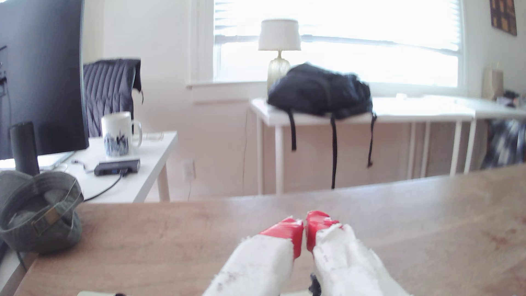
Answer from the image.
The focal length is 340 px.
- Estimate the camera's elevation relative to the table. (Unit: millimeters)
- 243 millimetres
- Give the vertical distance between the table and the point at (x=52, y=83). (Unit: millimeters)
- 235 millimetres
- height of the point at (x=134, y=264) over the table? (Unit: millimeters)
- 0 millimetres
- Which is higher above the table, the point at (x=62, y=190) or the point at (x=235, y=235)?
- the point at (x=62, y=190)
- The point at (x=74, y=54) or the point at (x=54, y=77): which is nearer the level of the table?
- the point at (x=54, y=77)
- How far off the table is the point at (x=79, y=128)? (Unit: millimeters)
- 136 millimetres
